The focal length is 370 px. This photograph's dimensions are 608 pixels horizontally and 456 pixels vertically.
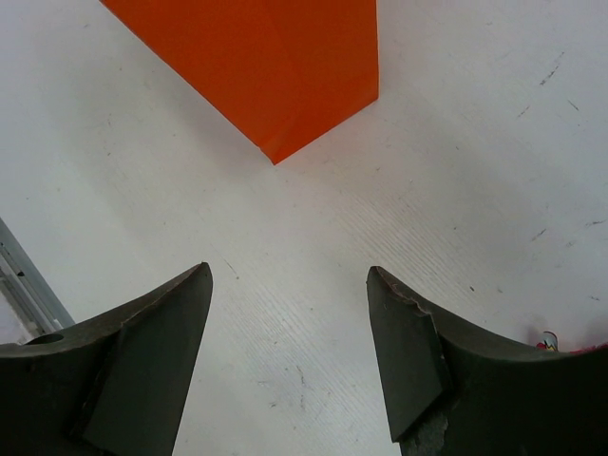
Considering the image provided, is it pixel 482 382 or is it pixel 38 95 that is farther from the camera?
pixel 38 95

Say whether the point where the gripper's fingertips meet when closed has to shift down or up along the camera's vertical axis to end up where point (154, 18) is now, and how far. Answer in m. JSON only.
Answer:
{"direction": "up", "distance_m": 0.101}

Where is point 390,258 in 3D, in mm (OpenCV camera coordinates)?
(74, 21, 318)

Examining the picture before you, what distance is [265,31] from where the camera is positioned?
18.5 centimetres

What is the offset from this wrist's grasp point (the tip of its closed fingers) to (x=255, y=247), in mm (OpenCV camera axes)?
(-38, -4, 189)

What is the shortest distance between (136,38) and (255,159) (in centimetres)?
18.6

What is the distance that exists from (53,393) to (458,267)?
301 millimetres

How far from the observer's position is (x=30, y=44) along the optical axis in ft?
1.310

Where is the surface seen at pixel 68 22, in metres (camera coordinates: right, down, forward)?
(-0.252, -0.226, 0.394)

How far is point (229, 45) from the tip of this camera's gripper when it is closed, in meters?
0.117

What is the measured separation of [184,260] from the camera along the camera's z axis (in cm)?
34.8

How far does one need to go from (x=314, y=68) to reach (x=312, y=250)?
0.151 m

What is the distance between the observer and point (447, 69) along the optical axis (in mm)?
324

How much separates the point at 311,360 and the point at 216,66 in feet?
0.793

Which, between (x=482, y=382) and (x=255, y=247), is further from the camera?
(x=255, y=247)

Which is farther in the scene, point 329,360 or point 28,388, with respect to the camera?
point 329,360

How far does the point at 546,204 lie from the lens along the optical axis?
0.988ft

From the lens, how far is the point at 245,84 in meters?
0.214

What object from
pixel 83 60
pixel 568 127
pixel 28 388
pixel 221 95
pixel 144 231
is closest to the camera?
pixel 28 388

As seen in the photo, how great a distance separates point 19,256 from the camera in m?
0.382

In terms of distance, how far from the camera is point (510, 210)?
0.305m

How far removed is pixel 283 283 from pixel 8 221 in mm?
302

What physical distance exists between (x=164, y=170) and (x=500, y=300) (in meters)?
0.322

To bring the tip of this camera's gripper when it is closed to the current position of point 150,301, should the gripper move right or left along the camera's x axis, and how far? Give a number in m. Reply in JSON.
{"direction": "left", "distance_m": 0.036}

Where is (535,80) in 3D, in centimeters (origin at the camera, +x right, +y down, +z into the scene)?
(19.5, -13.0, 31.1)

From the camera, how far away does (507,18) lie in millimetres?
319

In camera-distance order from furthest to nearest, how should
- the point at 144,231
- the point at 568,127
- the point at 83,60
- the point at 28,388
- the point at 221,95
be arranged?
the point at 83,60, the point at 144,231, the point at 568,127, the point at 221,95, the point at 28,388
